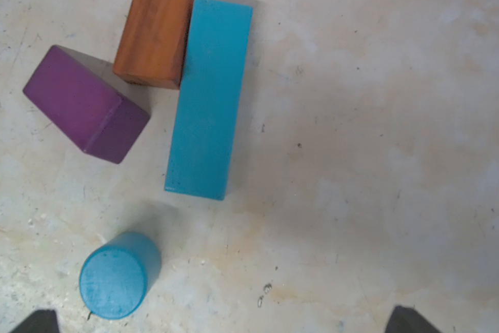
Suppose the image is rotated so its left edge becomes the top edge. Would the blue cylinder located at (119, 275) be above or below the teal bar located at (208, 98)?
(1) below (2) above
2
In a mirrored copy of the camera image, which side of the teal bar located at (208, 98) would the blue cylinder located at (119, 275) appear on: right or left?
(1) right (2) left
1
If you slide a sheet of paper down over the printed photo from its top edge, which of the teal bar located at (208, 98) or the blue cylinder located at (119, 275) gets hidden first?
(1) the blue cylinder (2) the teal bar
2
